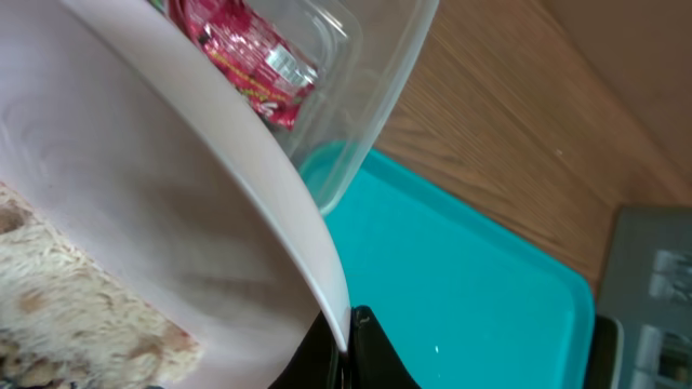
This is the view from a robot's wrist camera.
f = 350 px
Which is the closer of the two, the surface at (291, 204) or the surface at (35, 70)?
The surface at (291, 204)

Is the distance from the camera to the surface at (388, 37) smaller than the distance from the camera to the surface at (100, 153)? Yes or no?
No

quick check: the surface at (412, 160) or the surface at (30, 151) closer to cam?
The surface at (30, 151)

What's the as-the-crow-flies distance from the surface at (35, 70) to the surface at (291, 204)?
8 cm

